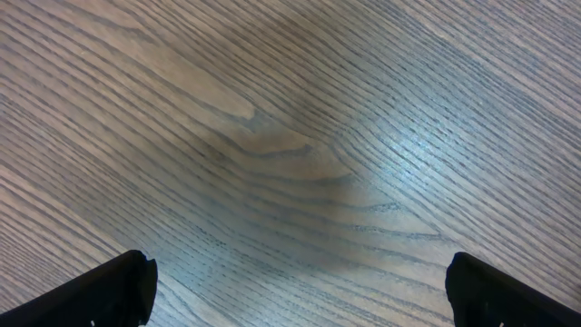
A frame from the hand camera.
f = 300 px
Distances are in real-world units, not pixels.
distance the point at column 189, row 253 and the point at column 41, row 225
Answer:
10.2 cm
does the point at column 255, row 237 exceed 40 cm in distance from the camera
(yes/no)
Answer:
no
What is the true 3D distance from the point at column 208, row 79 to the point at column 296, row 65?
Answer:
5.3 cm
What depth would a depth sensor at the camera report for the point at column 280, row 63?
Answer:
17.2 cm
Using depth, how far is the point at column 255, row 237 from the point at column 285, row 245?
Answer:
1.9 cm
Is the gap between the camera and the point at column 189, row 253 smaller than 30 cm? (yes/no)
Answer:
yes
